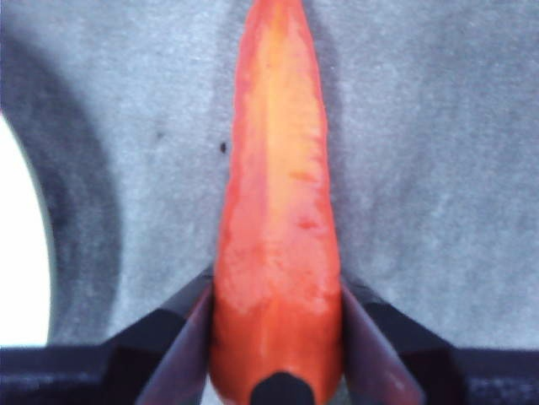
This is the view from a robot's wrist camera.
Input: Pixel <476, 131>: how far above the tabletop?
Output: 0.0 inches
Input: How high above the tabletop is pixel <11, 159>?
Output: 1.1 inches
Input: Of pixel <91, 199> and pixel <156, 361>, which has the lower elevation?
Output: pixel <91, 199>
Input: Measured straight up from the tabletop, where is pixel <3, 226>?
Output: 0.9 inches
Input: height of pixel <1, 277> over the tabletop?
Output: 0.9 inches
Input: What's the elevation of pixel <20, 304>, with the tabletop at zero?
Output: 0.9 inches
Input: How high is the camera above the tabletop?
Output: 5.5 inches
